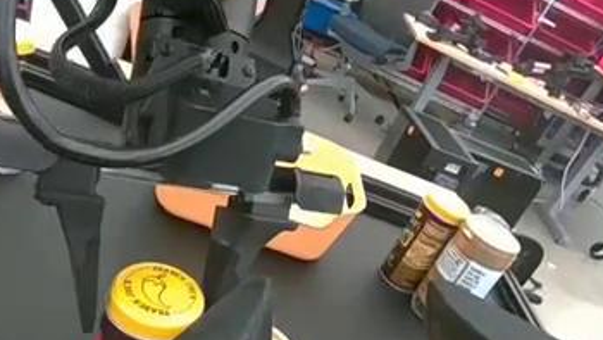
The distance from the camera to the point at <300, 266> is 0.551 meters.
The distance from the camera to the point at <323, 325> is 0.490 meters.
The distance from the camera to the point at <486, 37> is 4.071 meters.
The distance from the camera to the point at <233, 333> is 0.078 meters.
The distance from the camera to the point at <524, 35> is 4.267 meters.
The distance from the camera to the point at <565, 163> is 4.310 meters.
